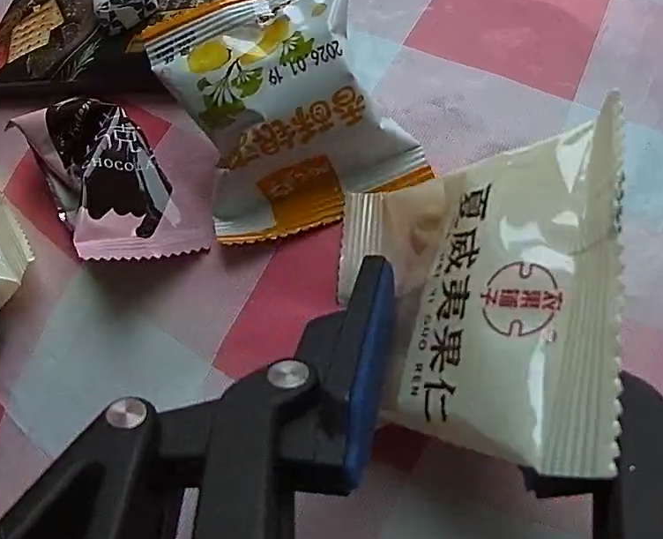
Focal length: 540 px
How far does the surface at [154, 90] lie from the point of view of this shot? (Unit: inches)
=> About 6.7 inches.
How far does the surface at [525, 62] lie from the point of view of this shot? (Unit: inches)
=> About 5.8 inches.
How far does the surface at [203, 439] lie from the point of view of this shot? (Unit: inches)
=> About 3.1 inches.
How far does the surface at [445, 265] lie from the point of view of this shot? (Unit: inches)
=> About 3.7 inches.
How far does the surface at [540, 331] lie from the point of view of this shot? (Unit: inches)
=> About 2.9 inches.
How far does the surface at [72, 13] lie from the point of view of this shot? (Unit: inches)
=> About 7.1 inches.
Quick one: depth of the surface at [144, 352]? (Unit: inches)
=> 5.7 inches from the camera.
